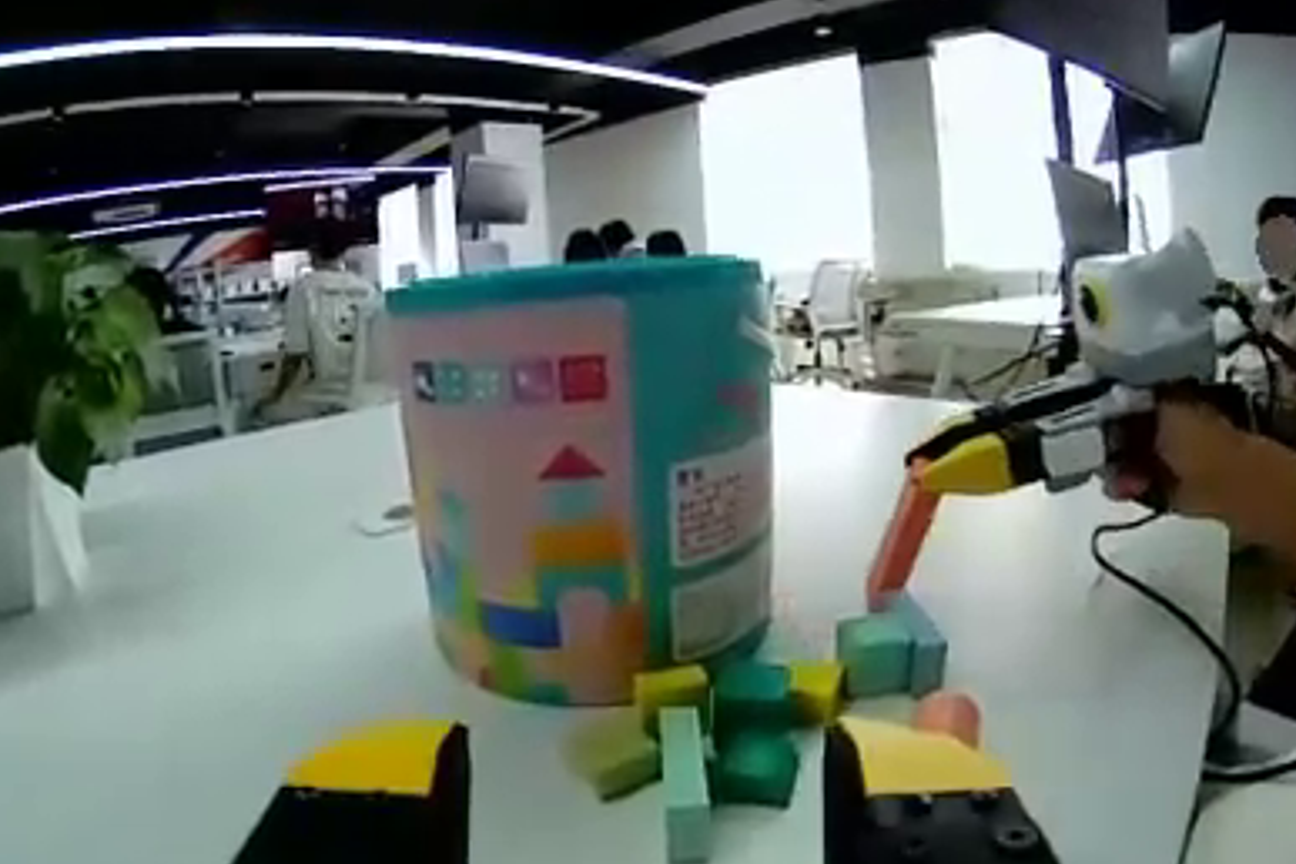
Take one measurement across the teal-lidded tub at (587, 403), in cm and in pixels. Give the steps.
True span ≈ 16.9 cm
Edge pixels: (418, 500), (767, 465)
Span in pixels = √((767 − 418)² + (500 − 465)²) = 351 px
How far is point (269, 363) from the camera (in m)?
3.019
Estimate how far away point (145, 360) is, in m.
0.492
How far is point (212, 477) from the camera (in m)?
0.773
